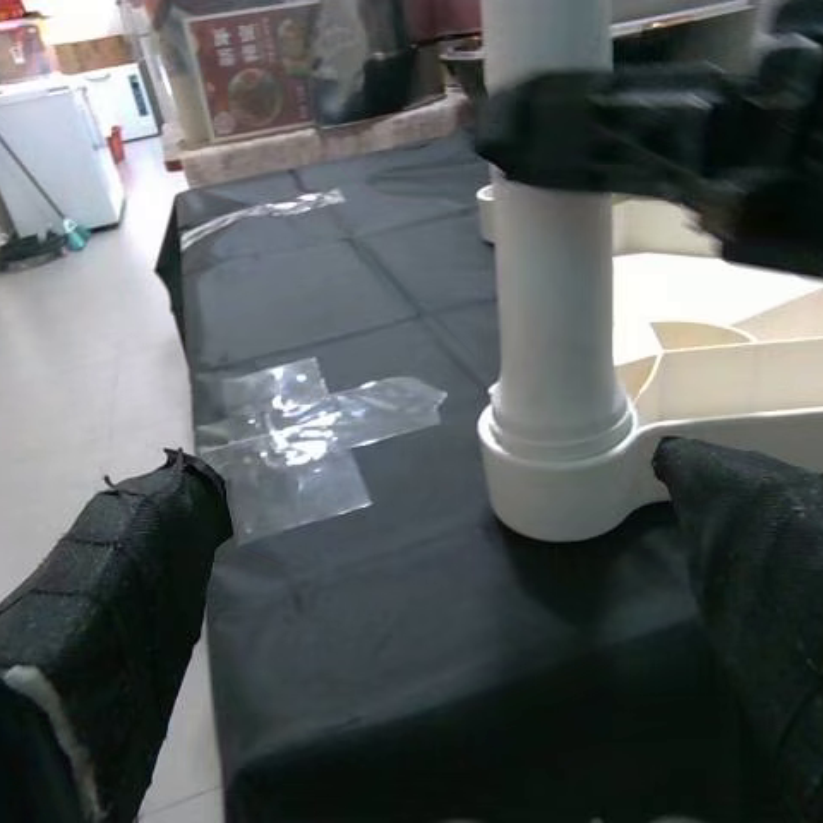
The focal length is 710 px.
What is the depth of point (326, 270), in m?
0.567
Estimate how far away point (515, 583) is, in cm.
25.5
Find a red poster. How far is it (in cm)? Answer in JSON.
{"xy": [252, 52], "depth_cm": 116.6}
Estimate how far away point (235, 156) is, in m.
1.201
